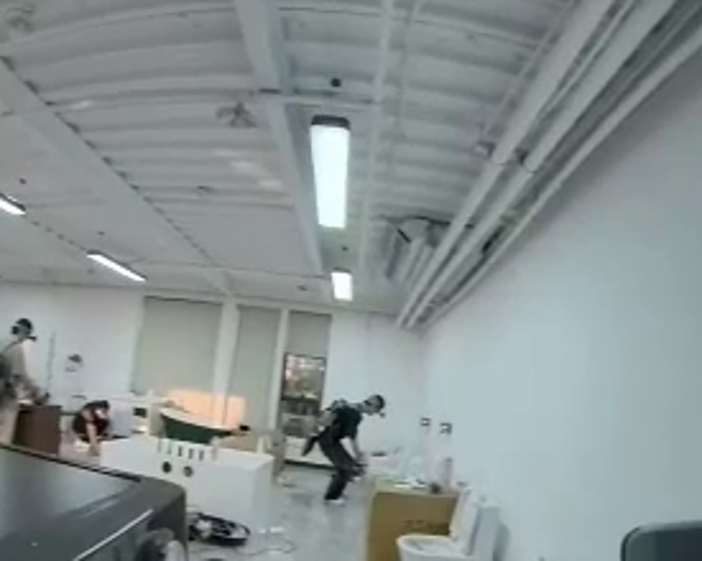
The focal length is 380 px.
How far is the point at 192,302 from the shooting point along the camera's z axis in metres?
4.69

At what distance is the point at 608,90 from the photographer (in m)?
1.48

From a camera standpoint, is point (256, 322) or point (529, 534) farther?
point (256, 322)

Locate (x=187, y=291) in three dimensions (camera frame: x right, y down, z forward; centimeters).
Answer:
(-204.2, 8.1, 473.6)

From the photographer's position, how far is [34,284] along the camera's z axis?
185.94 inches

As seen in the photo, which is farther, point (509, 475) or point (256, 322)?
point (256, 322)

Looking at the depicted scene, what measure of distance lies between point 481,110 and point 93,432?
504.8 cm

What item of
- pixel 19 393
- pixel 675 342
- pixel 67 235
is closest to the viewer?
pixel 675 342

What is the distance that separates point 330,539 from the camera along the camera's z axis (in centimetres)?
264.1

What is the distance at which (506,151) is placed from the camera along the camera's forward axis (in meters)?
1.86

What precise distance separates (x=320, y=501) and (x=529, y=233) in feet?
10.79

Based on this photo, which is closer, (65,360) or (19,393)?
(19,393)

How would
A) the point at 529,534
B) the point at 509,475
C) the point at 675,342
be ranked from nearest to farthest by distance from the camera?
the point at 675,342
the point at 529,534
the point at 509,475

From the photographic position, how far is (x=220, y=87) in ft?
7.14

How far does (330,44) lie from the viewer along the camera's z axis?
1855 mm

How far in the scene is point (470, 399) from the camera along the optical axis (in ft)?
10.00

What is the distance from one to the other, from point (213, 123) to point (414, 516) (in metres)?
2.94

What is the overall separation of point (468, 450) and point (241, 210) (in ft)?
9.70

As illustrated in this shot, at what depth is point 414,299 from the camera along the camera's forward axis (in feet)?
14.14

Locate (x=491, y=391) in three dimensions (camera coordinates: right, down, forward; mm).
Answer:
(1052, 790, 2671)

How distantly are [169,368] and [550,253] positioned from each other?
13.800ft

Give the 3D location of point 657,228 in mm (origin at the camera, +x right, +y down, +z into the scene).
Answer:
(1175, -273, 1306)

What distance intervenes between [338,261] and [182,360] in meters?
2.21
